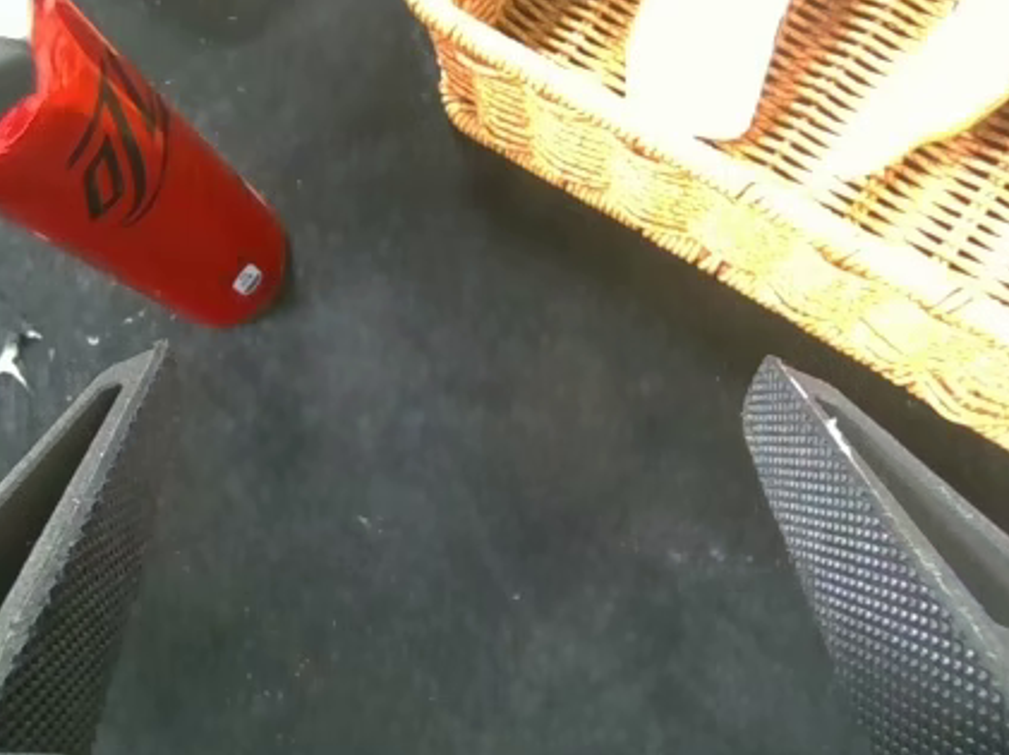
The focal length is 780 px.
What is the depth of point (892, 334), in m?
0.219
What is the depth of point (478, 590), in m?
0.264
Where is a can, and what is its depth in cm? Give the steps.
Position in the image: (87, 161)
Edge pixels: (26, 227), (118, 56)
Size in pixels = √((118 − 26)² + (227 − 56)²) = 194 px
Physical size ≈ 5.1 cm
Depth = focal length × physical size / size in pixels = 780 × 5.1 / 194 = 20.5 cm
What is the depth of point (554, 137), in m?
0.255
